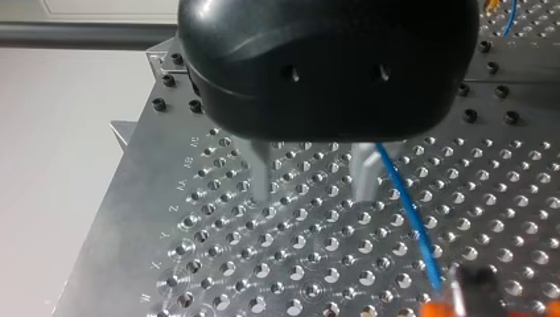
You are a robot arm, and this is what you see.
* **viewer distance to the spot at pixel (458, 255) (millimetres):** 235
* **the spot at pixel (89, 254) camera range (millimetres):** 244
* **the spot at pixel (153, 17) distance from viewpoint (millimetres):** 1672
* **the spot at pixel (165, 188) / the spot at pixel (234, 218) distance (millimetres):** 55
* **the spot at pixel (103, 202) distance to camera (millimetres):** 267
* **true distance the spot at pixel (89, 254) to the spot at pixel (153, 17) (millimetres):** 1640
